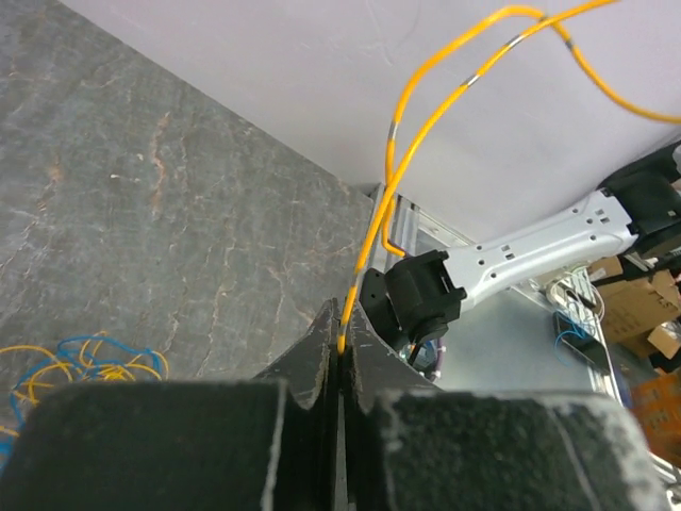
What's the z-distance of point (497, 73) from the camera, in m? ~0.592 m
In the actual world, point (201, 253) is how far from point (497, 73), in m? ~0.474 m
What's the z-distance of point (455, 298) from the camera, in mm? ~429 mm
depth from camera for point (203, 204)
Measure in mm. ~522 mm
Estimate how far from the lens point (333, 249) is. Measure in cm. ~60.2 cm
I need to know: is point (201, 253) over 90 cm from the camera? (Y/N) N
